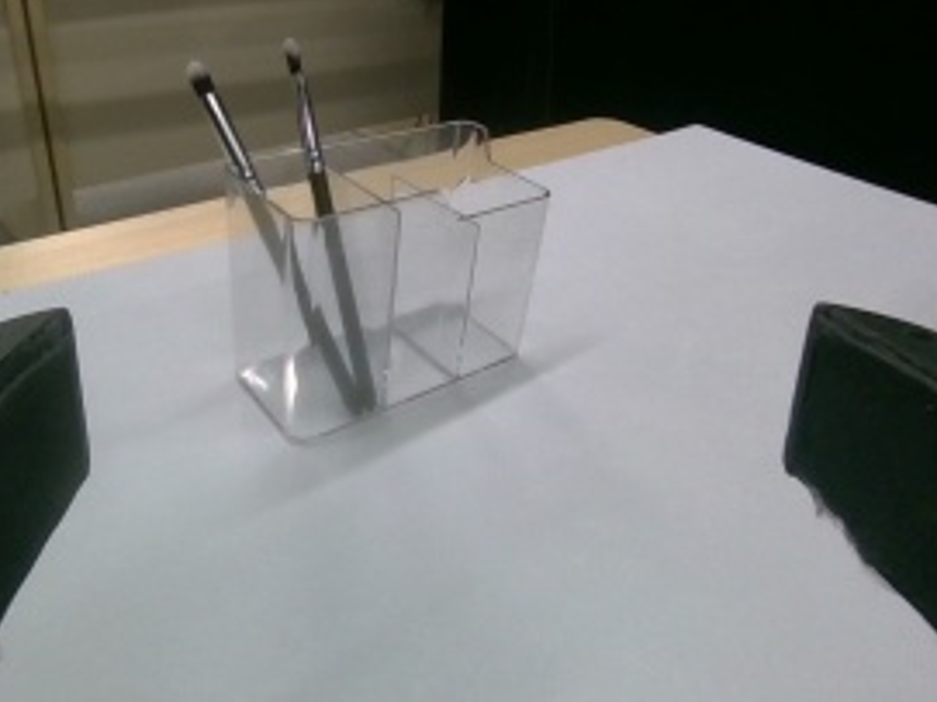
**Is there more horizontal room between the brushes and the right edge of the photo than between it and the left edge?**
yes

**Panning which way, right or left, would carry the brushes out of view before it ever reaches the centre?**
right

